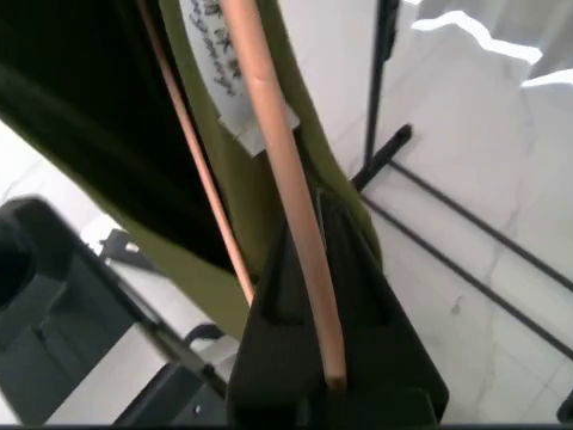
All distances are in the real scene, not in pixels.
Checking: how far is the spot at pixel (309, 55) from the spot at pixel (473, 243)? 0.823 m
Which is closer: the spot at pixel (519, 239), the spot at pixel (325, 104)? the spot at pixel (519, 239)
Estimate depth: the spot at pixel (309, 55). 1.361 m
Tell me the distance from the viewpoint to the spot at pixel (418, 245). 1.058 m
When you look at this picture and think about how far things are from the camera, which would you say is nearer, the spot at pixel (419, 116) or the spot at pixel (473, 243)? the spot at pixel (473, 243)
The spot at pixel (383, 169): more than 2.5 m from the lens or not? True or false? false
